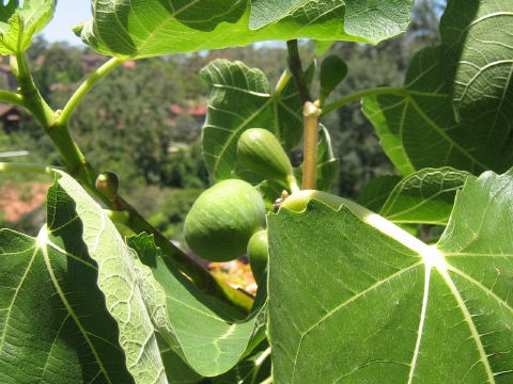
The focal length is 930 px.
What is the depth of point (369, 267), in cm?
36.7
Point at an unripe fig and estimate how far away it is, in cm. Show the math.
Pixel: (224, 220)
Endpoints: (196, 253), (253, 188)
Size in the image = sqrt((253 - 196)^2 + (253 - 188)^2) = 86 px
True size ≈ 4.4 cm
Depth = focal length * true size / size in the image = 930 * 4.4 / 86 = 47.6 cm
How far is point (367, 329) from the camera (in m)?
0.36
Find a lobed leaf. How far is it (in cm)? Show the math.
Pixel: (159, 302)
Endpoints: (59, 172), (226, 370)
Size in the image = sqrt((226 - 59)^2 + (370 - 172)^2) = 259 px
True size ≈ 11.0 cm
Depth = focal length * true size / size in the image = 930 * 11.0 / 259 = 39.5 cm
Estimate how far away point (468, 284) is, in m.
0.37
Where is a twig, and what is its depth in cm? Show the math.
Pixel: (310, 146)
Endpoints: (309, 189), (311, 102)
Size in the image = sqrt((311 - 309)^2 + (189 - 102)^2) = 87 px
True size ≈ 4.4 cm
Depth = focal length * true size / size in the image = 930 * 4.4 / 87 = 47.0 cm
